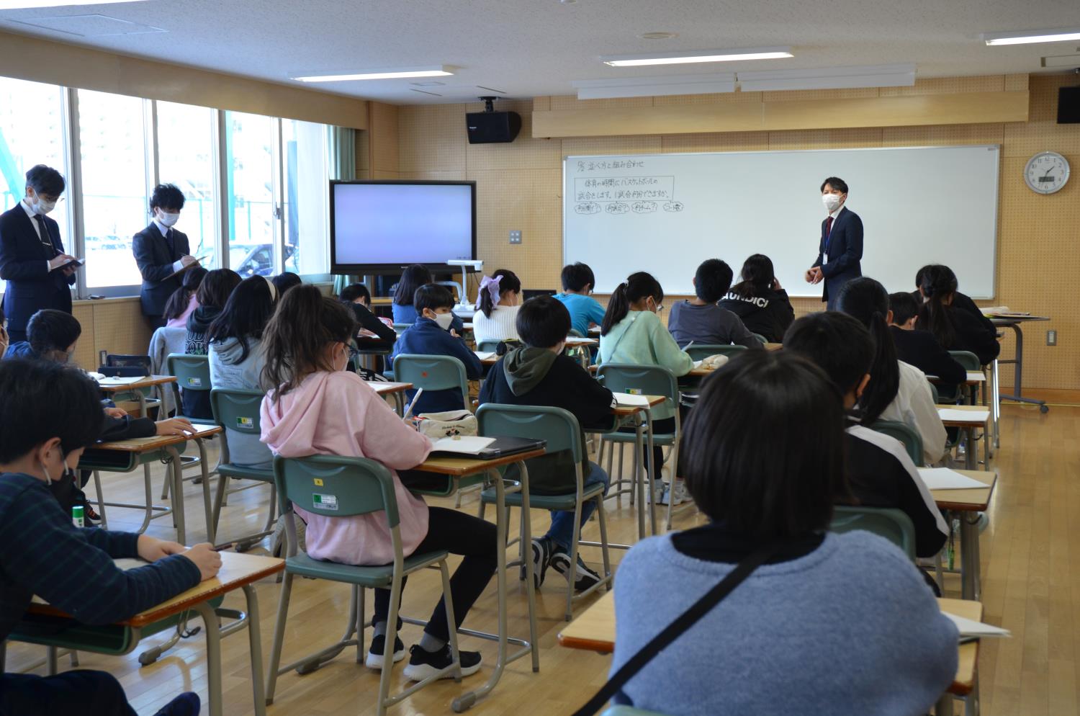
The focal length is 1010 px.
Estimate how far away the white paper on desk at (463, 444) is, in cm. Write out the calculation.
Edges: (432, 441), (490, 444)
Actual size ~ 17.4 cm
Apparent size = sqrt((490 - 432)**2 + (444 - 441)**2) = 58 px
Distance = focal length * actual size / apparent size = 1010 * 17.4 / 58 = 303.0 cm
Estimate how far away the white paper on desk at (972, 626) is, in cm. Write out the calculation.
Edges: (942, 613), (1010, 633)
Actual size ~ 10.8 cm
Apparent size = sqrt((1010 - 942)**2 + (633 - 613)**2) = 71 px
Distance = focal length * actual size / apparent size = 1010 * 10.8 / 71 = 153.6 cm
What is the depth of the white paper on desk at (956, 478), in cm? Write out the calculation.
Edges: (925, 485), (988, 485)
Actual size ~ 16.7 cm
Apparent size = 988 - 925 = 63 px
Distance = focal length * actual size / apparent size = 1010 * 16.7 / 63 = 267.7 cm
